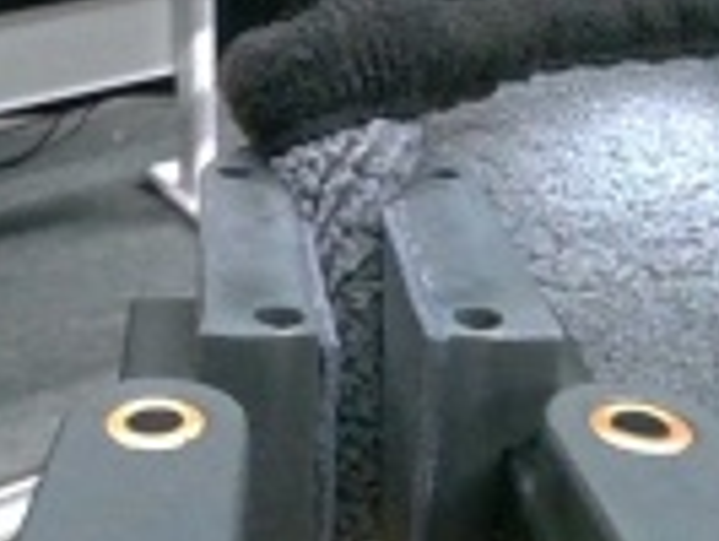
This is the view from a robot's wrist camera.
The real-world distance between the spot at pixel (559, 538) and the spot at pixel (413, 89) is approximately 5 cm.
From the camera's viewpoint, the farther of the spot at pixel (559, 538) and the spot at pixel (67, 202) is the spot at pixel (67, 202).
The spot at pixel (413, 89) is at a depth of 12 cm.
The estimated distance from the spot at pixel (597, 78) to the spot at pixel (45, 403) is 143 cm.
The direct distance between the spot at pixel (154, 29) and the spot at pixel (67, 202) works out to 35 cm.
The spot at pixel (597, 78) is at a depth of 14 cm.
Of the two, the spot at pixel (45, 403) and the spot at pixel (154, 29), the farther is the spot at pixel (154, 29).
